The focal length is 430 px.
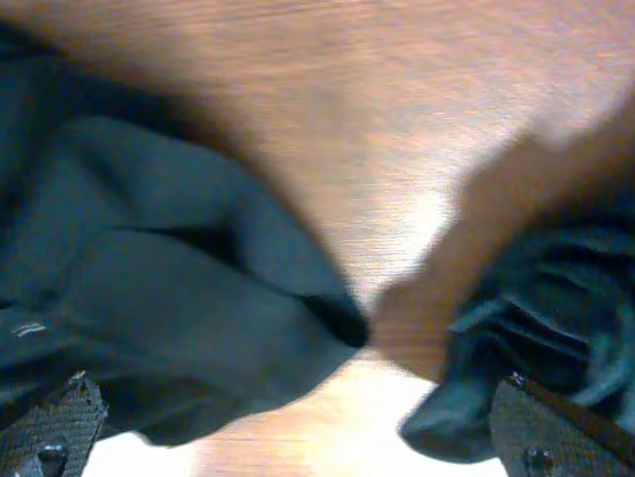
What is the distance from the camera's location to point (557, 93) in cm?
21.6

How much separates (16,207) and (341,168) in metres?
0.16

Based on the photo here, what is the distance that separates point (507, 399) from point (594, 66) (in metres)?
0.19

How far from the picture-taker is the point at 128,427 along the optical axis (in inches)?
8.53

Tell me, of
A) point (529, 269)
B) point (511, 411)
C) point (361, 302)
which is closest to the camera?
point (511, 411)

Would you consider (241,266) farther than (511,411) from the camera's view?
Yes

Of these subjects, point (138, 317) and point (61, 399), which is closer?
point (61, 399)

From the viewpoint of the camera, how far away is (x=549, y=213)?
0.24 metres

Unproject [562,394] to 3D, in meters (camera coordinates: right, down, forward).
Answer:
(0.111, 0.070, 0.198)

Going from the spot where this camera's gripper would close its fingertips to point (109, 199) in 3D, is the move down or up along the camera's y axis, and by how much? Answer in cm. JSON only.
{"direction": "up", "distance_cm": 5.2}

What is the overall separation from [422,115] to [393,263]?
0.08 meters

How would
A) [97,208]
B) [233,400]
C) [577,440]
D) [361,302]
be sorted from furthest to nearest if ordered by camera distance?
[361,302] > [233,400] > [97,208] > [577,440]

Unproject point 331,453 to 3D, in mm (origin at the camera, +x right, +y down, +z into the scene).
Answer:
(10, 157, 314)

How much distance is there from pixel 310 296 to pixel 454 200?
9.5 centimetres

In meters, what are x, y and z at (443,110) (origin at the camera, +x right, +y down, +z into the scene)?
(0.064, -0.065, 0.221)

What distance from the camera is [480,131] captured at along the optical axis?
224 millimetres

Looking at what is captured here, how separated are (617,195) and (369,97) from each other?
0.456ft

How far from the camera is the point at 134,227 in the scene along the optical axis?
193mm

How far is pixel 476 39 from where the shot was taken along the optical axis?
0.21 metres

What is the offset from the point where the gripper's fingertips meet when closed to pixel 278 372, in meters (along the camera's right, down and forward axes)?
(-0.017, 0.041, 0.146)

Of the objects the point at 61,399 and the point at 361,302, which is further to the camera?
the point at 361,302

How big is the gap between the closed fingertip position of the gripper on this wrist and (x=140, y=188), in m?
0.13

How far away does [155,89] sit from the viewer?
0.22 meters

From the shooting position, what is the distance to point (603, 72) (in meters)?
0.21

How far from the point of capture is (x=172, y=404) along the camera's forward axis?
0.22 metres

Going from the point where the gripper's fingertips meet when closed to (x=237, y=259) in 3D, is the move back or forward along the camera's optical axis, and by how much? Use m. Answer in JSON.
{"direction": "forward", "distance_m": 0.121}

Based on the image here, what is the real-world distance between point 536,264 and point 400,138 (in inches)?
3.58
